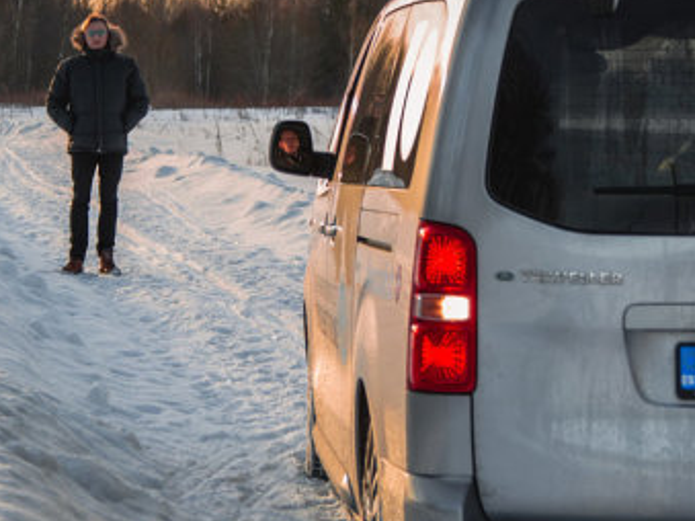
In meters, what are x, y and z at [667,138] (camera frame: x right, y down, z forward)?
(0.79, -0.30, 3.71)

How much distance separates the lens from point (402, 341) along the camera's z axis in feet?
12.9

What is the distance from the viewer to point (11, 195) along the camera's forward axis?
19838 millimetres

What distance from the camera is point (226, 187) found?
2009 centimetres

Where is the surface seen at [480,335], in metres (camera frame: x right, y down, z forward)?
(0.33, 0.18, 3.74)

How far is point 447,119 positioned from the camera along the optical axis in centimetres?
387

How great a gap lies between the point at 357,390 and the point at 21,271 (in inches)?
320

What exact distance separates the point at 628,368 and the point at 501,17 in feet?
3.11

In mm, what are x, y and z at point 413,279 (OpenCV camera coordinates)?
(168, 49, 3860)

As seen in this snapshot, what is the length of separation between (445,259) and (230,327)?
21.9ft

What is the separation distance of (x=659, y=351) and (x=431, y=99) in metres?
0.95

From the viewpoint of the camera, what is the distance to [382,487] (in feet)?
13.8

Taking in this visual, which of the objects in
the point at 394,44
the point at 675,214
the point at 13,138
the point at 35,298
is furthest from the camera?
the point at 13,138

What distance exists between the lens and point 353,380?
4.73 m

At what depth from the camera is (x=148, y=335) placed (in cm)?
1016

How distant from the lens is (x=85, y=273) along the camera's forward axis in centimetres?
1292

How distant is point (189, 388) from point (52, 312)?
2432 millimetres

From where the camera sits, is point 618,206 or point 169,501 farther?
point 169,501

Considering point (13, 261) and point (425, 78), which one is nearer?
point (425, 78)

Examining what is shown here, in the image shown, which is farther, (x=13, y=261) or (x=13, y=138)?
(x=13, y=138)

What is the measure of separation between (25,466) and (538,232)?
3.08 metres

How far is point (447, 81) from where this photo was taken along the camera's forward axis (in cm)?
392

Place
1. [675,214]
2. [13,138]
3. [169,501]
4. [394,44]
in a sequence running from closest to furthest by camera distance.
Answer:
[675,214], [394,44], [169,501], [13,138]
